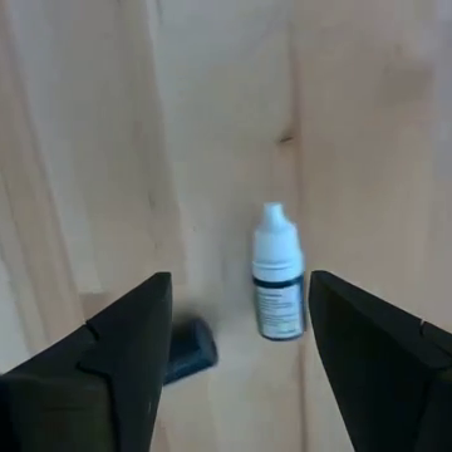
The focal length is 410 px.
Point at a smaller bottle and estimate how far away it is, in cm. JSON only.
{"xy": [279, 269], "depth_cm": 13.7}
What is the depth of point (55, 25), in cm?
13.1
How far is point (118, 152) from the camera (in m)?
0.143
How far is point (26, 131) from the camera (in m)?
0.142
